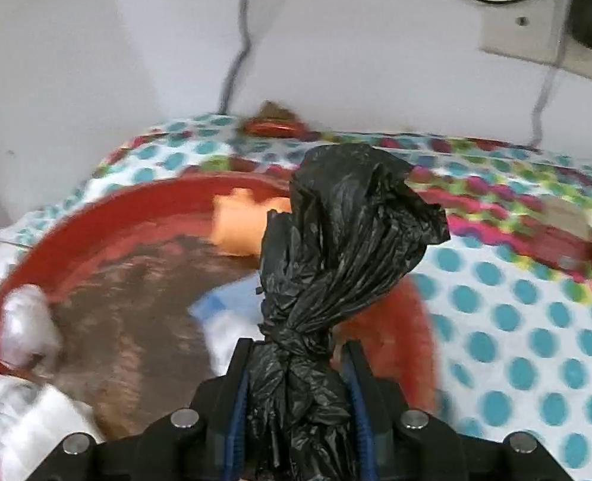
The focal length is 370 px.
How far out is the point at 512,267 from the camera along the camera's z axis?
25.8cm

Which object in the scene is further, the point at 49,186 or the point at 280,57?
the point at 49,186

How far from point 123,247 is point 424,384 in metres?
0.27

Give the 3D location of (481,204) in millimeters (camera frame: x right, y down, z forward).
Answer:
(175, -35, 313)

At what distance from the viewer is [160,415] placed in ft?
0.64

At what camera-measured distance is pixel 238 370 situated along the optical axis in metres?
0.09

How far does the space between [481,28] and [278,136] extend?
263 mm

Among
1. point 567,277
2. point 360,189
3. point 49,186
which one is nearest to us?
point 360,189

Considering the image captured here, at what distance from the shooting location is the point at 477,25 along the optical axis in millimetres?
299

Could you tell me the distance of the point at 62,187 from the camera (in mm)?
564

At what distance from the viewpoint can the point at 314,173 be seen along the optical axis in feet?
0.38

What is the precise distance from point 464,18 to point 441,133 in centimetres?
14.4

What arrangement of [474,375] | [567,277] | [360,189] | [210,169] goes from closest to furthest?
[360,189] → [474,375] → [567,277] → [210,169]

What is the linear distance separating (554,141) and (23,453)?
57.6 cm

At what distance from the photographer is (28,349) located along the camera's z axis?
7.90 inches

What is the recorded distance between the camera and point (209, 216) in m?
0.32

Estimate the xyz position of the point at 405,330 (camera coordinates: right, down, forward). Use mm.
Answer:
(63, 52, 200)

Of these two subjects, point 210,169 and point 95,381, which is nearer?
point 95,381

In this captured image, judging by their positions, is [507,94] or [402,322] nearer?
[402,322]

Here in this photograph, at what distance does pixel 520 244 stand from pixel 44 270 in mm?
418

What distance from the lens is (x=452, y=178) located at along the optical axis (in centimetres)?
34.4

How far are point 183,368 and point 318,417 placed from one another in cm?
15.8

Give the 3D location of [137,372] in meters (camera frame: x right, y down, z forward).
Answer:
(-0.106, 0.087, 0.216)
